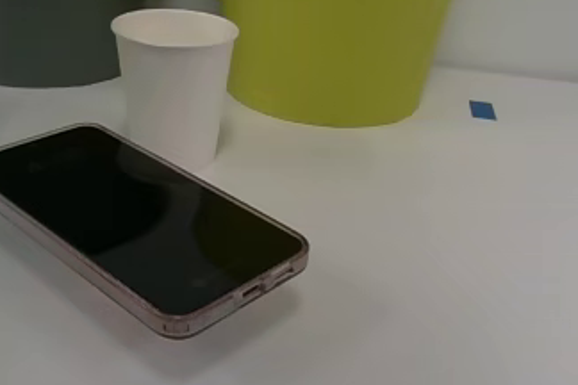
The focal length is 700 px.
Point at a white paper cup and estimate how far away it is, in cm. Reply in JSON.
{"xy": [175, 77], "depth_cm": 38.2}
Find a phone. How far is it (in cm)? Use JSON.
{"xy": [175, 252], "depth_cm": 28.2}
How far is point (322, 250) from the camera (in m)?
0.364
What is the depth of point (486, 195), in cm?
43.3
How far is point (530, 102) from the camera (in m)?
0.584
